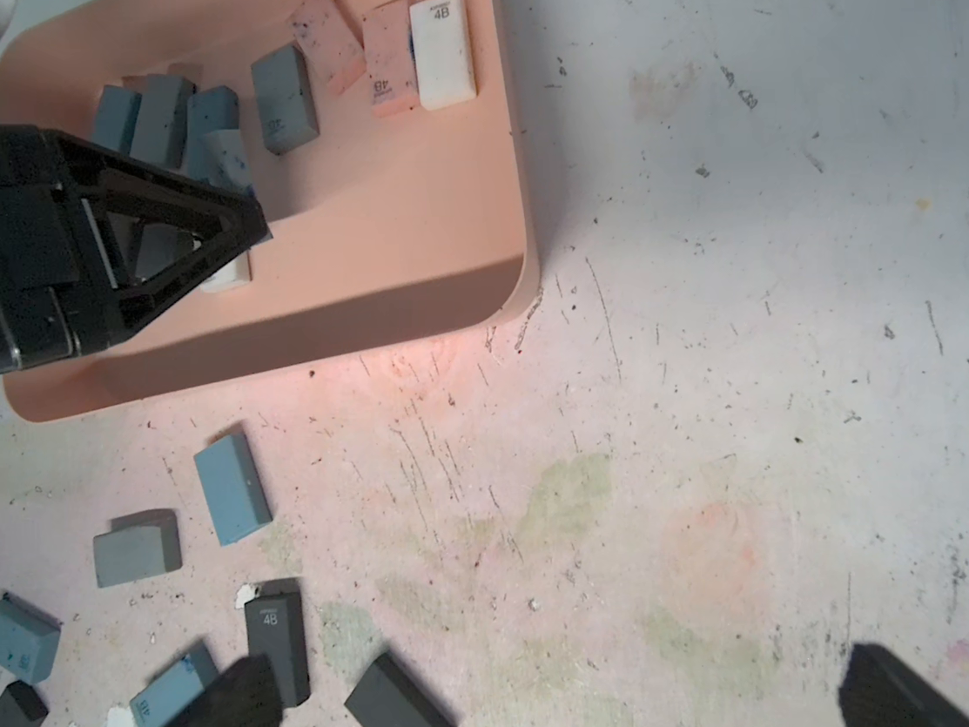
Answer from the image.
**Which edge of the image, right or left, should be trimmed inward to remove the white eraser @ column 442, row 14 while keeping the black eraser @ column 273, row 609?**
right

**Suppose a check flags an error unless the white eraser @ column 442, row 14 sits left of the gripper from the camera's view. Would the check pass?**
yes

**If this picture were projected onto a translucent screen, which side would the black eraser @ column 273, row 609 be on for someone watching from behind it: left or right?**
right

